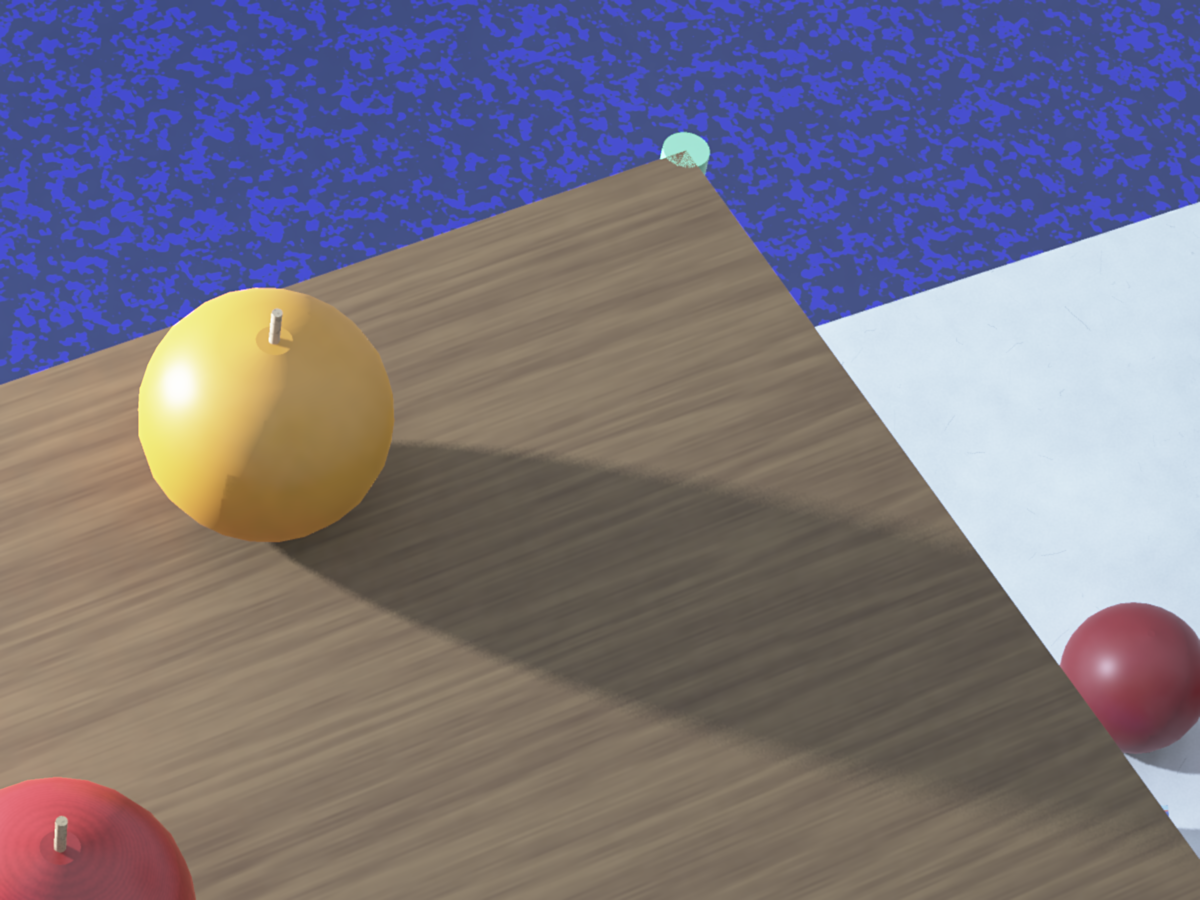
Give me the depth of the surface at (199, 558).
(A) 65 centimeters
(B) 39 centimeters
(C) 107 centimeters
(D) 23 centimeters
(C) 107 centimeters
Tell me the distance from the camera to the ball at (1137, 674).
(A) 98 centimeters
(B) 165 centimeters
(B) 165 centimeters
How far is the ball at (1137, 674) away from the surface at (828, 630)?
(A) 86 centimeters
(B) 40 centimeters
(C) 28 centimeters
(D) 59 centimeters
(D) 59 centimeters
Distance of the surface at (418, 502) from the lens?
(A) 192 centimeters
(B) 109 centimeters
(B) 109 centimeters
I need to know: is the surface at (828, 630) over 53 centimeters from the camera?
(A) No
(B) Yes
(B) Yes
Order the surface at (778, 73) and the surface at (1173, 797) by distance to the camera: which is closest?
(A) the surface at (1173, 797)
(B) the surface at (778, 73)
(A) the surface at (1173, 797)
